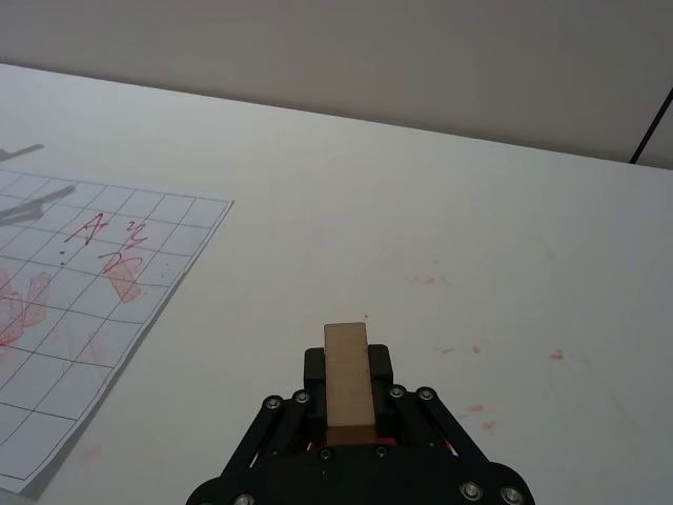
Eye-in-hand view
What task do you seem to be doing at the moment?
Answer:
Holding a block, perhaps to stamp paper
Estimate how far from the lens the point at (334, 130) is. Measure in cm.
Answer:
I'd estimate 37.9 cm.
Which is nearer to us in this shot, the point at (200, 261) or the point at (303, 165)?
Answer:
It's the point at (200, 261).
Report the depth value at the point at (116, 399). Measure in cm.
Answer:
I'd say 19.8 cm.
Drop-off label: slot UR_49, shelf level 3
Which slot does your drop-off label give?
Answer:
The label gives slot UR_49.
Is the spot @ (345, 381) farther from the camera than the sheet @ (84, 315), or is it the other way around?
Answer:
The sheet is farther.
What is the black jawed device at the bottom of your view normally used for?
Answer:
It is a gripper used for grasping and holding objects.
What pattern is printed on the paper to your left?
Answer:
A grid of thin dark lines
